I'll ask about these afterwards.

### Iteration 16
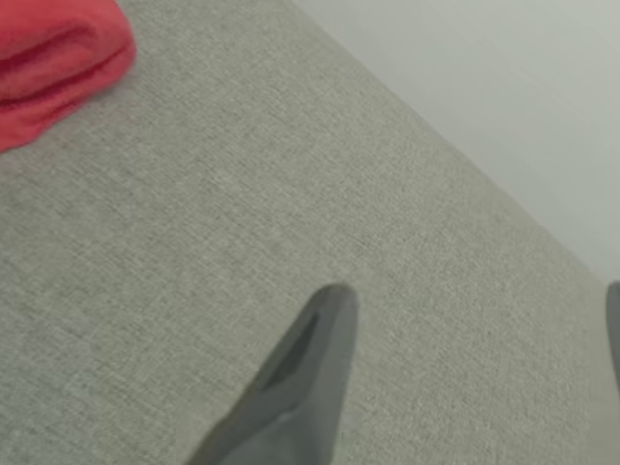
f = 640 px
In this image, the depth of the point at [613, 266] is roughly 0.645 metres.

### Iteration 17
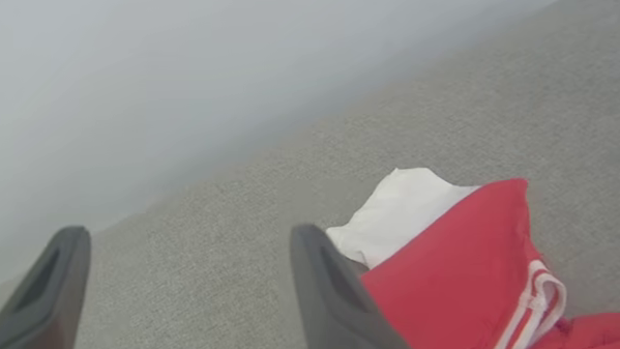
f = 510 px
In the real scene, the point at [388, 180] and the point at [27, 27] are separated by 0.354 metres, point to point.

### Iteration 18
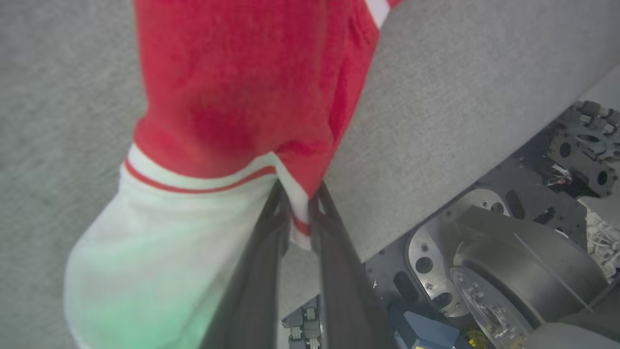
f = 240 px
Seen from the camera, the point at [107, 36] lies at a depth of 0.081 metres.
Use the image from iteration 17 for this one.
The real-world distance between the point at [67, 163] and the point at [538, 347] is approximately 0.486 metres.

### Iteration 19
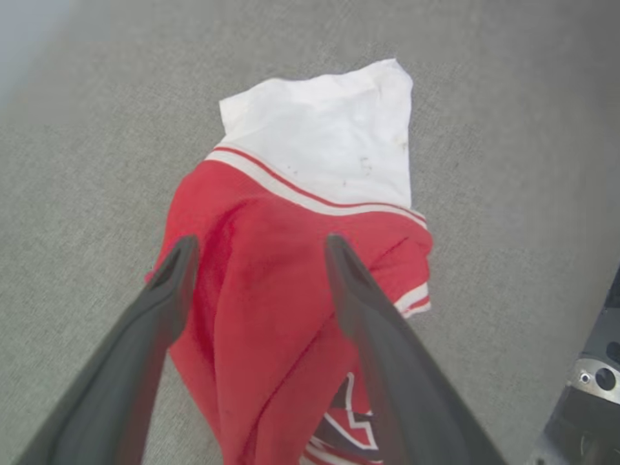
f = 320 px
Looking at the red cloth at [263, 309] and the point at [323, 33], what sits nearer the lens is the red cloth at [263, 309].

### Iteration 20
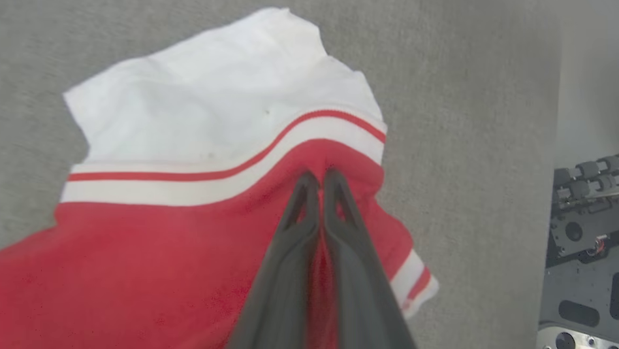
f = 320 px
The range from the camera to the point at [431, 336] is 0.166 metres.
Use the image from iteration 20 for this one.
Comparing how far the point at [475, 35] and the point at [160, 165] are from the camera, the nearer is the point at [160, 165].
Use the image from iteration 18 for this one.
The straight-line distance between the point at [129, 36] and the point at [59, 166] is 0.056 metres.
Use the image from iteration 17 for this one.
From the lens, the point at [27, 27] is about 0.440 metres away.
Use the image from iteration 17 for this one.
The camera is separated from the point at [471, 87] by 0.501 metres.
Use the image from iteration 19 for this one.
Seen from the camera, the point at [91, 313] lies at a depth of 0.201 metres.
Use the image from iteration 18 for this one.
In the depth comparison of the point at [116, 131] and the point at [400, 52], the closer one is the point at [116, 131].
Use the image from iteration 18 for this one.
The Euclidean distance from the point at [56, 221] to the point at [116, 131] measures 0.044 metres.
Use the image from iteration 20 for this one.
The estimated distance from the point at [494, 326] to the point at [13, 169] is 0.268 metres.
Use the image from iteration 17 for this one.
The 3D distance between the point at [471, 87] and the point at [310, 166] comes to 0.169 metres.
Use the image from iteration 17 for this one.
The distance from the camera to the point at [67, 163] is 0.542 metres.
